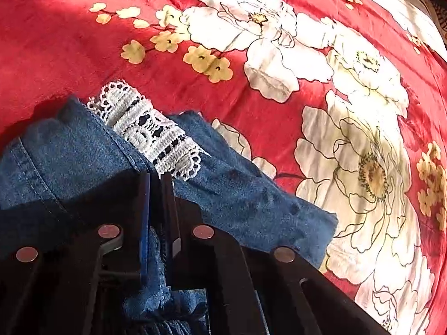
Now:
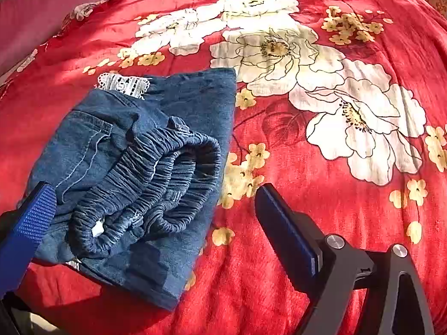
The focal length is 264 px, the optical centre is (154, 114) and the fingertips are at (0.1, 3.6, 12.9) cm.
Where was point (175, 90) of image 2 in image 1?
[239, 211]
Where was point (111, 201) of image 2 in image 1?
out of view
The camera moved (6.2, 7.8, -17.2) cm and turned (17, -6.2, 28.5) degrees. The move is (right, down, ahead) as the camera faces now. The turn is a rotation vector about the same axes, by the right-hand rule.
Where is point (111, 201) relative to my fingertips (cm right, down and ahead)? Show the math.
In image 1: out of view, so can't triangulate
Depth by eye ≈ 17.4 cm
Right of the camera ≈ -3.0 cm
Down from the camera ≈ 6.0 cm
From the fingertips = (right, down, depth) - fingertips = (-3.0, 6.0, 17.4) - (0.1, 3.6, 12.9) = (-3.1, 2.4, 4.5) cm
Between the fingers? no
